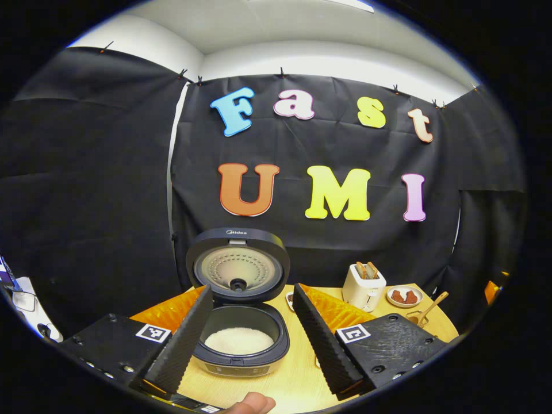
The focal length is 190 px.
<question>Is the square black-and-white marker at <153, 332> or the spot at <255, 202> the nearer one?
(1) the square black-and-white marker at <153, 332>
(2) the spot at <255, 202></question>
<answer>(1) the square black-and-white marker at <153, 332></answer>
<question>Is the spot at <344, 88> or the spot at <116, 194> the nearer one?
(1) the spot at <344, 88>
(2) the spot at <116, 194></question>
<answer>(2) the spot at <116, 194></answer>
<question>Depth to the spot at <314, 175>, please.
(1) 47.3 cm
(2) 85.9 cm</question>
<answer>(2) 85.9 cm</answer>
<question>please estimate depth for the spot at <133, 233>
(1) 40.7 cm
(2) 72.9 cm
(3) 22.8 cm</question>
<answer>(2) 72.9 cm</answer>
